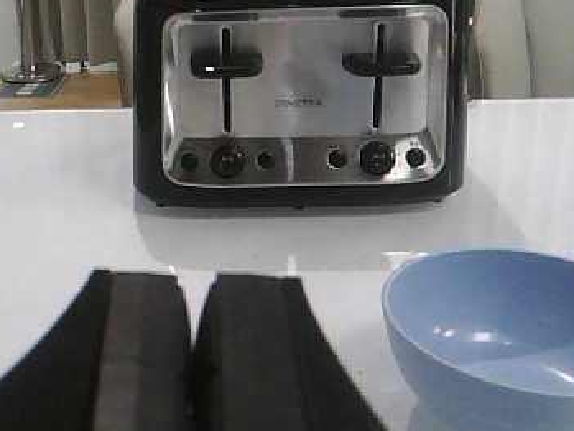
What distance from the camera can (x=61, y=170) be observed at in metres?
0.736

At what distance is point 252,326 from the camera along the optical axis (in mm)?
101

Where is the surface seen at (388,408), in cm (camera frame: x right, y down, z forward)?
(5.1, 9.8, 43.4)

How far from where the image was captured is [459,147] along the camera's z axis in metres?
0.648

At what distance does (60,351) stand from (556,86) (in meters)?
1.445

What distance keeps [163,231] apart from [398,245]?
0.177 meters

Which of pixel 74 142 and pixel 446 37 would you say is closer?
pixel 446 37

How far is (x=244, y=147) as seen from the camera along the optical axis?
0.626 m

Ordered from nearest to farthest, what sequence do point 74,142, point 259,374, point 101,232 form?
point 259,374, point 101,232, point 74,142

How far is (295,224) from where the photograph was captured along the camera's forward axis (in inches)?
25.04

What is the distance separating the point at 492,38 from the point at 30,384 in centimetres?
133.1

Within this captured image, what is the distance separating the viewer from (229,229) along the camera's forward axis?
627 millimetres

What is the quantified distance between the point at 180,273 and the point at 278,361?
470mm

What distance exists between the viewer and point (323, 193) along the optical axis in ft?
2.093

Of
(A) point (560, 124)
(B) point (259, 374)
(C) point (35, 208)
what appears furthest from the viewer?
(A) point (560, 124)

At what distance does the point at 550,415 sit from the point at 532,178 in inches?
16.19

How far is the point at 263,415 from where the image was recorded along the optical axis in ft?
0.278

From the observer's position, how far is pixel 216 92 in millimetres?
608

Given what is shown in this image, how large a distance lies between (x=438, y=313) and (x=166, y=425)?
1.285 ft

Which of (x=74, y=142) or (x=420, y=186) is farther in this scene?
(x=74, y=142)

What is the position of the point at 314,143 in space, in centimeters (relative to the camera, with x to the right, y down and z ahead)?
(2.2, -5.6, 63.0)

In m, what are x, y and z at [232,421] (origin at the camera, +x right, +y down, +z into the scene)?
(-0.006, 0.021, 0.084)

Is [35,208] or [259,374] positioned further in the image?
[35,208]
